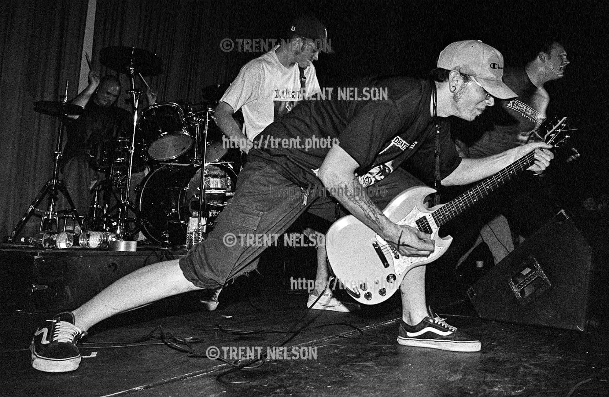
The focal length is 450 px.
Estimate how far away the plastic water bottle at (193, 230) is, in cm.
460.9
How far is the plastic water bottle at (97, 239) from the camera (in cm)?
419.9
